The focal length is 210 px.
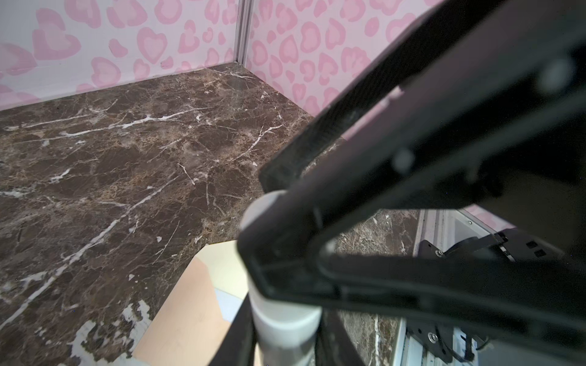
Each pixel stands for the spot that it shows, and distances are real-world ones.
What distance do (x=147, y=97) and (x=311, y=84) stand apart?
1.492 ft

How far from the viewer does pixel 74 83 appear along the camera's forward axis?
0.421 metres

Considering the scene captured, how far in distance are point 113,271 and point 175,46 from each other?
0.534 m

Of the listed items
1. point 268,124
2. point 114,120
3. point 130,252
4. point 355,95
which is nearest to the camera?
point 355,95

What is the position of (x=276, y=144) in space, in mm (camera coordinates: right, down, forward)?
(-21, -86, 500)

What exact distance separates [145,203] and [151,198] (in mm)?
11

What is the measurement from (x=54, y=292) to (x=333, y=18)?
719 millimetres

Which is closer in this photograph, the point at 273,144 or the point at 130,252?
the point at 130,252

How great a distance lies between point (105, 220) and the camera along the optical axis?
28.7 centimetres

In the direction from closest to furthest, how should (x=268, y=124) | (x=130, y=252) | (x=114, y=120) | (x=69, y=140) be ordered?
(x=130, y=252) < (x=69, y=140) < (x=114, y=120) < (x=268, y=124)

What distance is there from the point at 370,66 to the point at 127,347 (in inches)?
12.61

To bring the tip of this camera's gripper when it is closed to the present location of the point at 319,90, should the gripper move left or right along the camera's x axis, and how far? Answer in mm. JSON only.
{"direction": "right", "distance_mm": 109}

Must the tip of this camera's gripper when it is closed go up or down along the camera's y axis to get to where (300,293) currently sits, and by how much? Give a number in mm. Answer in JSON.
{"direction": "up", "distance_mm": 23}

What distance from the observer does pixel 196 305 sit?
25.9cm

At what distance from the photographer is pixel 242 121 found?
515 mm

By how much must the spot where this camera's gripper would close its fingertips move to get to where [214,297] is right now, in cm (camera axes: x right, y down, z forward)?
(-9.3, 9.1, 17.5)

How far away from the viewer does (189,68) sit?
2.011 ft

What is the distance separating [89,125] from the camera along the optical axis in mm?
373

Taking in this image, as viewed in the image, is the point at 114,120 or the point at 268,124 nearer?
the point at 114,120

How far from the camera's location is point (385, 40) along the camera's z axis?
1.657 ft

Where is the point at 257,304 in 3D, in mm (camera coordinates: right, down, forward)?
(-9, 36, 64)

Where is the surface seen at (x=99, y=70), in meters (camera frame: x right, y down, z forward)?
(-0.403, -0.227, 0.444)

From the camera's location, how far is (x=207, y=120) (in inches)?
18.78

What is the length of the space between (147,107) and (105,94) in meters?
0.084

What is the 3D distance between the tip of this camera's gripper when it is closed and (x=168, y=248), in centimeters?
25.8

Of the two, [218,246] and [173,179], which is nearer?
[218,246]

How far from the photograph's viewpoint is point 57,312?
220mm
